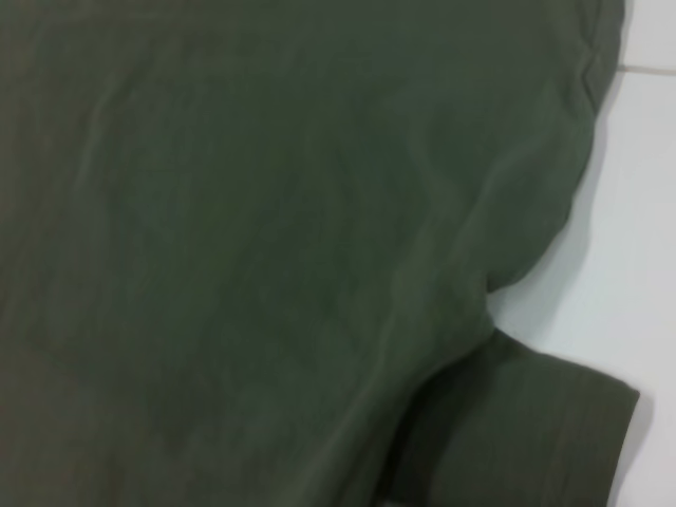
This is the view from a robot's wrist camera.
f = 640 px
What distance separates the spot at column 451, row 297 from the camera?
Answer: ~25.1 cm
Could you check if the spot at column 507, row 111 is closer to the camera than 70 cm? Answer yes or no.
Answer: yes
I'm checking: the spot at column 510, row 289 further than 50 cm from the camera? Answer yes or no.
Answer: no
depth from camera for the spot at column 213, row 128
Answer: ~33.5 cm
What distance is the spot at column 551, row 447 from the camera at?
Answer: ~21.5 cm
